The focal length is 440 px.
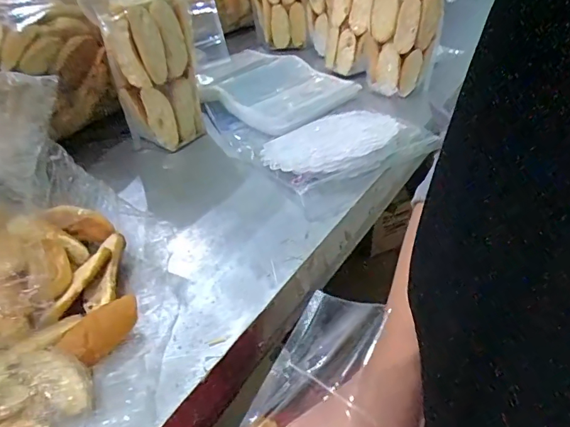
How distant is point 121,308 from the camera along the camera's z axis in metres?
0.400

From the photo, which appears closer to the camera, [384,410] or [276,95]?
[384,410]

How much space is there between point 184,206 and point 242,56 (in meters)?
0.447

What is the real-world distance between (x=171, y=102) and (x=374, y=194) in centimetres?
31.4

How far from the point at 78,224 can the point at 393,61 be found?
1.818 feet

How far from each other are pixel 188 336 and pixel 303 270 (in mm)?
134

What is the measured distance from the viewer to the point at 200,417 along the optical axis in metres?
0.403

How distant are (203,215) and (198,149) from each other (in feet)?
0.530

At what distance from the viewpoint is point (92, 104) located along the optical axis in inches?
25.44

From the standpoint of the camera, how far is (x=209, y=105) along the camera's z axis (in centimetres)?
72.5

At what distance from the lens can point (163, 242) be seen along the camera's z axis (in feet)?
1.587

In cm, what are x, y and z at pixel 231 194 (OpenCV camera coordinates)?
(-6.8, -2.4, 57.4)

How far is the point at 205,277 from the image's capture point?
0.458 m

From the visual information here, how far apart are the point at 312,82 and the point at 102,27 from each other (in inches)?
13.81

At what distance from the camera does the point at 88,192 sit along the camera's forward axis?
0.469 meters

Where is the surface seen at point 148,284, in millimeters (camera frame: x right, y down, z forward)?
(-133, 69, 442)

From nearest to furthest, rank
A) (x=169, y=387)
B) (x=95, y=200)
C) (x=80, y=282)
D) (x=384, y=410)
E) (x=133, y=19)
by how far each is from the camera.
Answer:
(x=384, y=410) → (x=169, y=387) → (x=80, y=282) → (x=95, y=200) → (x=133, y=19)

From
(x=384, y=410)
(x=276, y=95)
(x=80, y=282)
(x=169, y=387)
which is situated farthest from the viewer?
(x=276, y=95)

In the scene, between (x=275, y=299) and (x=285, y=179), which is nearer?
(x=275, y=299)

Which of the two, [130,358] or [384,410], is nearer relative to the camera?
[384,410]

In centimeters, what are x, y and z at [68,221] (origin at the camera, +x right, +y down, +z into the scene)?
(-22.2, 0.9, 47.2)

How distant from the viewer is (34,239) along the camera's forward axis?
1.489ft

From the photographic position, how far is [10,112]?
0.392 meters
